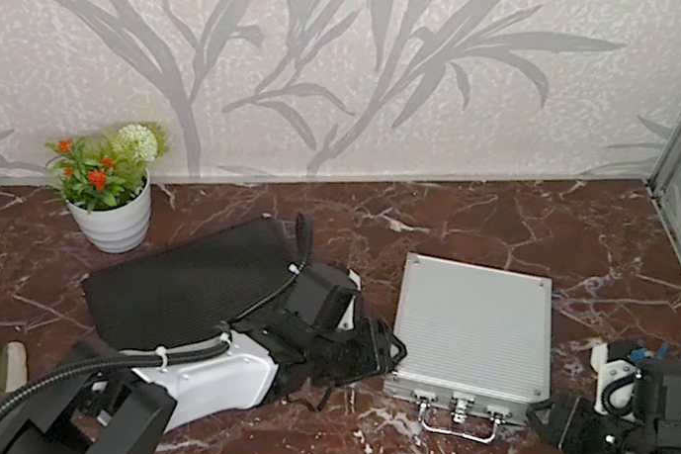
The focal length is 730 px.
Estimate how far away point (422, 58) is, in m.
1.095
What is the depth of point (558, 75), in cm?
111.9
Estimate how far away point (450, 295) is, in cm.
101.9
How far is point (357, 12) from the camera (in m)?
1.035
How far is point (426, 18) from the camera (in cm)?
104.3
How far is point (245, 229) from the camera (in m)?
1.082
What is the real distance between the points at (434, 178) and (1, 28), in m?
0.721
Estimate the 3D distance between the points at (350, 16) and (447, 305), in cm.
43.1
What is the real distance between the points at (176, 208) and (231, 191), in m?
0.097
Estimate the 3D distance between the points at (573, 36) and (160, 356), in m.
0.819
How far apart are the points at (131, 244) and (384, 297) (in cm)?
39.5
